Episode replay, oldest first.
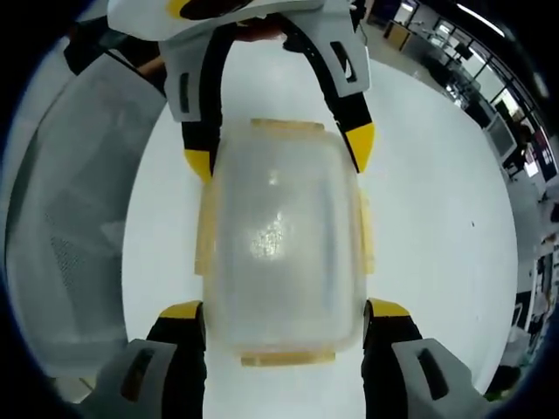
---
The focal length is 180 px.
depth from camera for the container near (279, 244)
0.144 metres

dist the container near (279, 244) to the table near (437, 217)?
0.257 metres

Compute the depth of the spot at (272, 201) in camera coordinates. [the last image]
0.151 metres

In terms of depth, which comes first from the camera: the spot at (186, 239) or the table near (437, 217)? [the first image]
the spot at (186, 239)

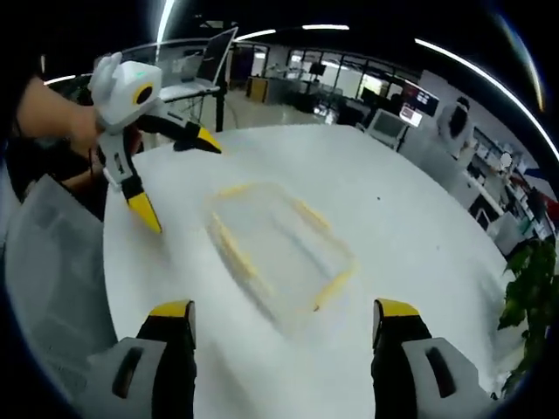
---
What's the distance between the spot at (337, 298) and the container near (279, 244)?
0.118 metres

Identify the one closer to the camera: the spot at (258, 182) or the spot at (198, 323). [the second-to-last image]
the spot at (198, 323)

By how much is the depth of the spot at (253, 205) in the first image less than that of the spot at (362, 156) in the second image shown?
0.489 metres

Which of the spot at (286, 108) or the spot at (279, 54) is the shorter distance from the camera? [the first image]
the spot at (286, 108)

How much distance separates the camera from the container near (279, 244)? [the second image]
0.281 metres

